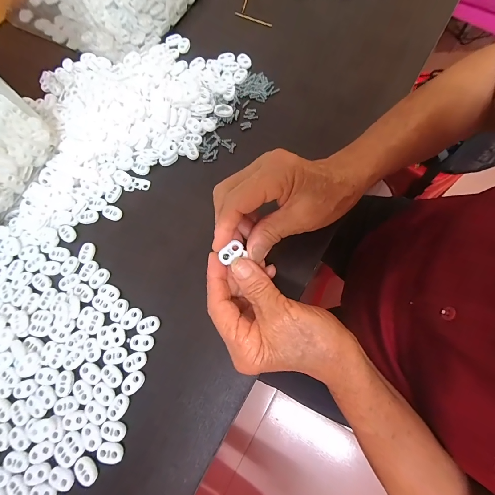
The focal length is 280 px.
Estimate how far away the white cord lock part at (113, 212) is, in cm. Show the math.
Edge pixels: (101, 213), (122, 213)
True size ≈ 2.3 cm
Size in pixels = 122 - 101 = 21 px
Depth = focal length × true size / size in pixels = 280 × 2.3 / 21 = 30.7 cm
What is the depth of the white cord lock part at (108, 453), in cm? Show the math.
Edge pixels: (96, 453), (123, 453)
True size ≈ 2.3 cm
Size in pixels = 123 - 96 = 27 px
Depth = focal length × true size / size in pixels = 280 × 2.3 / 27 = 23.9 cm
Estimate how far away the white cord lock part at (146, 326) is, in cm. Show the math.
Edge pixels: (136, 325), (160, 325)
True size ≈ 2.3 cm
Size in pixels = 160 - 136 = 24 px
Depth = focal length × true size / size in pixels = 280 × 2.3 / 24 = 26.8 cm
